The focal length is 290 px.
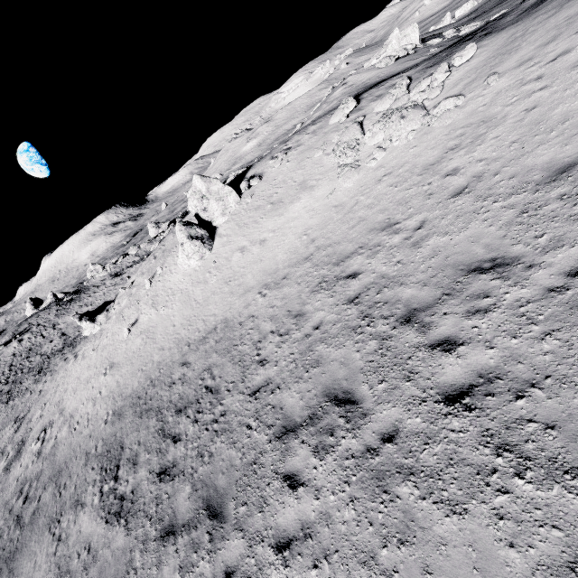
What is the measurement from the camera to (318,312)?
30.8 feet

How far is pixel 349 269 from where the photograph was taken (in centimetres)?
962

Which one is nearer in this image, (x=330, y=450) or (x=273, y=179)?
(x=330, y=450)

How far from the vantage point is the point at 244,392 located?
9430mm

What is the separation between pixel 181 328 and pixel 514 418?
15.3 metres

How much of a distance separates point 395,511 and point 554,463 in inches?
88.0

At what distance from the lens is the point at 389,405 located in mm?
5598

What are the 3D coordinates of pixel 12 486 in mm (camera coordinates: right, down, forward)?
(-15280, 10893, 15953)

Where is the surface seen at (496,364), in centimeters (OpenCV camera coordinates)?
(340, 124, 474)

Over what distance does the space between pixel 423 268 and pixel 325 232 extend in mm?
5811

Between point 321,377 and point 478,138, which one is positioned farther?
point 478,138

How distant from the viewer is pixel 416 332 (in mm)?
6238

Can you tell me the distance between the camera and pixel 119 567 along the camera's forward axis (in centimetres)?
778

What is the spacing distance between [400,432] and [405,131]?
39.2ft

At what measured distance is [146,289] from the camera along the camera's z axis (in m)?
21.9

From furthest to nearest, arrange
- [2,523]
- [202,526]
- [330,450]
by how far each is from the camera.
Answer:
1. [2,523]
2. [202,526]
3. [330,450]

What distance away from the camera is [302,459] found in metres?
6.25

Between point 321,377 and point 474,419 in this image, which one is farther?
point 321,377

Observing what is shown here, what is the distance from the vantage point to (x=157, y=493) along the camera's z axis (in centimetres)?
886

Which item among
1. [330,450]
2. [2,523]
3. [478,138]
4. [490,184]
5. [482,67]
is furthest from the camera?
[2,523]

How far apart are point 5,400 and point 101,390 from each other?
82.1 feet

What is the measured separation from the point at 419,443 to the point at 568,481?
1.83 metres

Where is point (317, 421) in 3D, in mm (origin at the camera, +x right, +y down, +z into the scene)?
(650, 3024, 6605)
